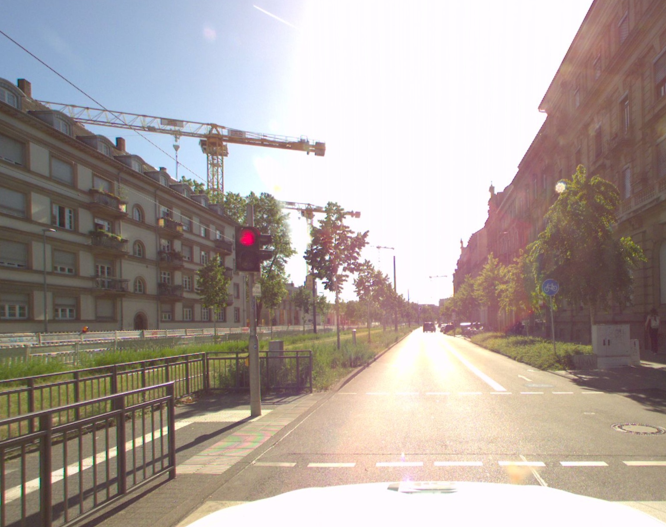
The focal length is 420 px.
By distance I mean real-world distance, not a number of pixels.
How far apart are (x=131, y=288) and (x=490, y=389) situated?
122ft

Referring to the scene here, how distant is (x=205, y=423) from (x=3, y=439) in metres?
2.33

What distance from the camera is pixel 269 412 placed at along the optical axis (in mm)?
7584

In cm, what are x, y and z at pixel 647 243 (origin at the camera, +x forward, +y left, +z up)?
(1742, -1456, 108)

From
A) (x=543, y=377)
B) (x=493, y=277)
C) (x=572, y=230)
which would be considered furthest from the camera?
(x=493, y=277)

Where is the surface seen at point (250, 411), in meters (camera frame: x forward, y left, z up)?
(7.64, 1.42, -2.61)

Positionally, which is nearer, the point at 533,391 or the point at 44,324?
the point at 533,391

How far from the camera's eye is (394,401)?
8029 mm

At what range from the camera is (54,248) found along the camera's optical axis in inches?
1315

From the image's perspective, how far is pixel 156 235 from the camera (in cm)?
4453

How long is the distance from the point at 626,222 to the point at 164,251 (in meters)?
40.5

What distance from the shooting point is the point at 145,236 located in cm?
4291

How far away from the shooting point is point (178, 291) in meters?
46.8

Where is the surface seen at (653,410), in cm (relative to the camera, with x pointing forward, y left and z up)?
(620, -560, -249)

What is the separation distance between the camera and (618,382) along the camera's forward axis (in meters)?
9.12

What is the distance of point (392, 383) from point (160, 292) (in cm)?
3784

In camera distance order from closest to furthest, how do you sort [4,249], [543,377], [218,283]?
[543,377]
[218,283]
[4,249]

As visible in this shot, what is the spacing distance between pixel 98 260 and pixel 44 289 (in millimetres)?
5807

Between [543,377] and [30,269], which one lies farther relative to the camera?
[30,269]

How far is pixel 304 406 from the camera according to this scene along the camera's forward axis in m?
7.88

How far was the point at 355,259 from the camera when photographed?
56.3ft

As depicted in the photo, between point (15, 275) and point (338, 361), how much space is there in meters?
25.2

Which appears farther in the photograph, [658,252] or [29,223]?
[29,223]
